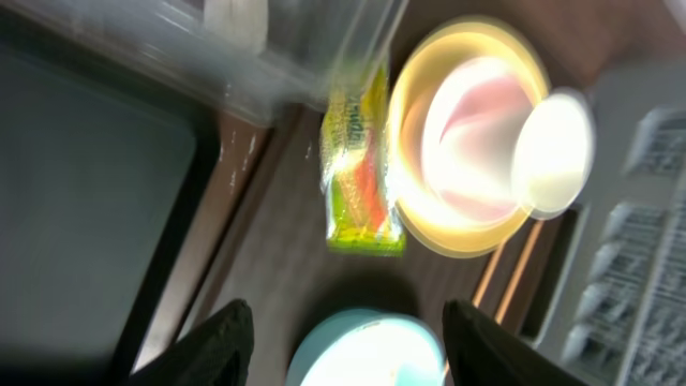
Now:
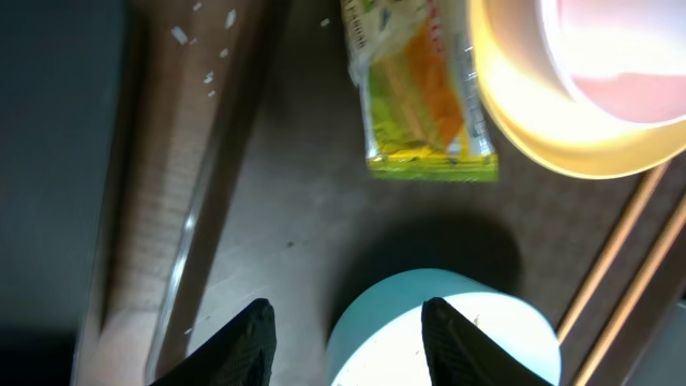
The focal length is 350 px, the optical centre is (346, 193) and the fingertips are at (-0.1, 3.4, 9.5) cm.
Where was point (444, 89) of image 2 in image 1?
[374, 198]
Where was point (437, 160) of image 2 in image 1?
[368, 242]
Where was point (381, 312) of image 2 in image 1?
[328, 338]
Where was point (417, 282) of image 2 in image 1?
[353, 316]
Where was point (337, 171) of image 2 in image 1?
[306, 244]
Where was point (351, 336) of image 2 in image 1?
[307, 356]
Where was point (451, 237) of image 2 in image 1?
[375, 291]
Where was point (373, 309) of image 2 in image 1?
[323, 336]
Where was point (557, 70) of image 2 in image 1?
[433, 189]
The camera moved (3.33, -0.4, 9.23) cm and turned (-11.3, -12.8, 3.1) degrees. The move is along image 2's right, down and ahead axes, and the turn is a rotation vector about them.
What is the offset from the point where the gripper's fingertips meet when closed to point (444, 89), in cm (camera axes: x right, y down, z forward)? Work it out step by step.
Same point in image 1: (374, 198)
Lens distortion: small
Without the rotation = (374, 198) rotated by (11.3, 12.8, -3.1) degrees = (455, 123)
Shift in y = 123 - 89 = 34 px
Pixels from centre = 123 - 193 = -70 px
Depth = (focal length * move down - pixels from centre * move ahead) / shift = (350 * (-0.4) - (-70) * 9.23) / 34 = (-140 - (-646.1)) / 34 = 506.1 / 34 = 14.9 cm
Right of the camera = (x - centre x) * depth / focal length = (444 - 346) * 14.9 / 350 = 4.2 cm
Down from the camera = (y - centre y) * depth / focal length = (89 - 193) * 14.9 / 350 = -4.4 cm
From the fingertips = (right, down, depth) - fingertips = (4.2, -4.4, 14.9) - (-0.1, 3.4, 9.5) = (4.3, -7.8, 5.4) cm
If I closed now, would that point be between the fingertips? no
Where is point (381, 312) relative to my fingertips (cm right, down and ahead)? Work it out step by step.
Same point in image 1: (328, 338)
Lens distortion: small
Without the rotation = (328, 338) rotated by (11.3, 12.8, -3.1) degrees = (412, 262)
Shift in y = 262 - 312 = -50 px
Pixels from centre = 262 - 193 = 69 px
Depth = (focal length * move down - pixels from centre * move ahead) / shift = (350 * (-0.4) - 69 * 9.23) / (-50) = (-140 - 636.87) / (-50) = -776.87 / (-50) = 15.5 cm
Right of the camera = (x - centre x) * depth / focal length = (381 - 346) * 15.5 / 350 = 1.6 cm
Down from the camera = (y - centre y) * depth / focal length = (312 - 193) * 15.5 / 350 = 5.3 cm
From the fingertips = (right, down, depth) - fingertips = (1.6, 5.3, 15.5) - (-0.1, 3.4, 9.5) = (1.7, 1.9, 6.0) cm
If I closed now, would that point be between the fingertips? no
